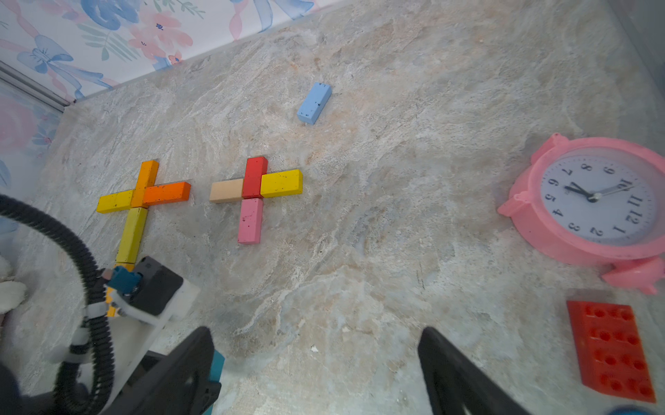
Prompt: How far forward, along the gripper's axis, is the pink block near x=250, y=220 from the tips of the jaws (centimetres)?
Response: 22.8 cm

Prompt: Is the pink alarm clock near x=590, y=205 right of the gripper or left of it?
Response: Right

Prompt: Check: the pink block near x=250, y=220 lies to the left of the end effector?
Response: Yes

